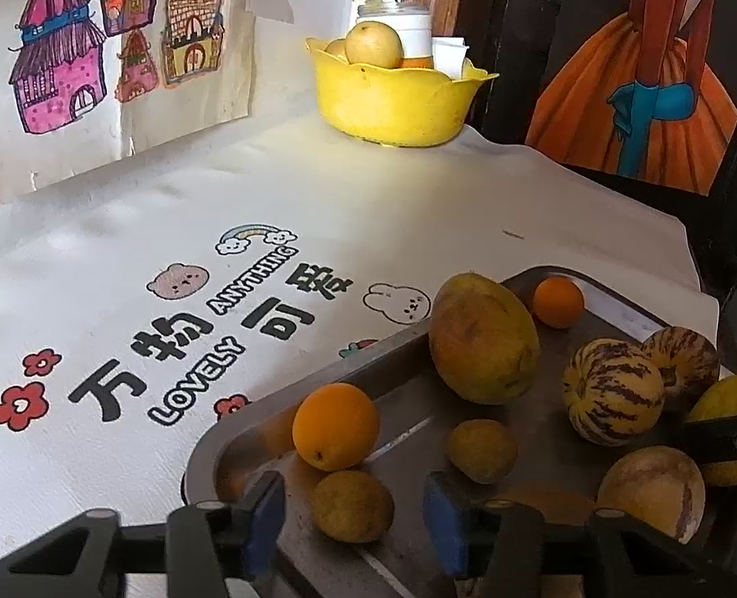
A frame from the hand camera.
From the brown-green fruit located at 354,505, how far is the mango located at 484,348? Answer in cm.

9.2 centimeters

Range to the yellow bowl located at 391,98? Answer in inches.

19.2 inches

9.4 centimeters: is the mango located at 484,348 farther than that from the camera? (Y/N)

Y

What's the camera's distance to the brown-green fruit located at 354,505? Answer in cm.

16.5 centimeters

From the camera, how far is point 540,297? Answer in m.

0.308 meters

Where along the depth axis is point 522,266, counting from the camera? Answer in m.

0.374 meters

